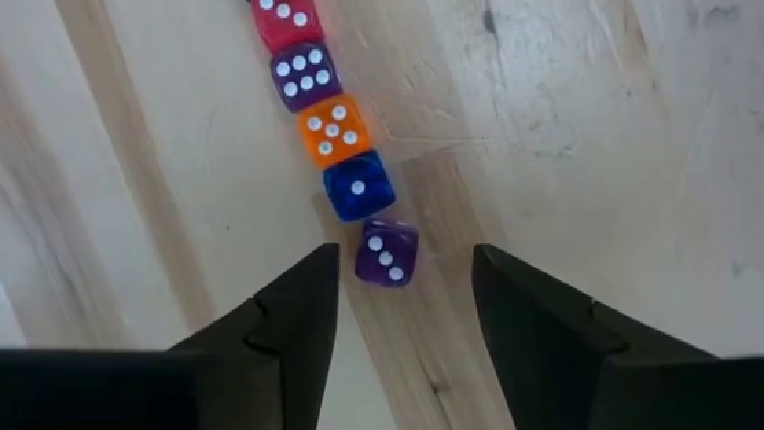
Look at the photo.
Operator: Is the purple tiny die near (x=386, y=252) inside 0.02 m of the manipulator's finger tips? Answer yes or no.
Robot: Yes
